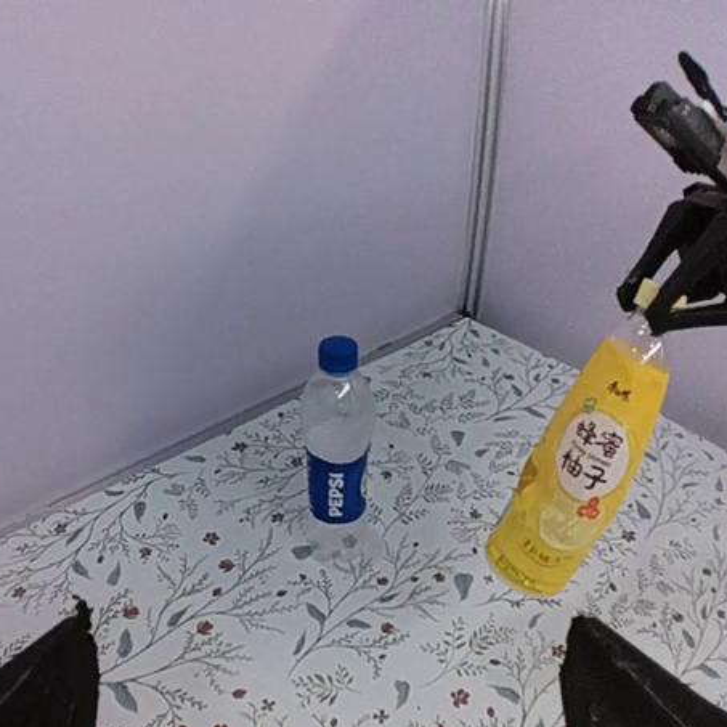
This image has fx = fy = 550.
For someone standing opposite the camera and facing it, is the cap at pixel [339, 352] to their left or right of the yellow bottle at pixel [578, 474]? Right.
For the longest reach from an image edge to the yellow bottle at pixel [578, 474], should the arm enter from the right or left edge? Left.
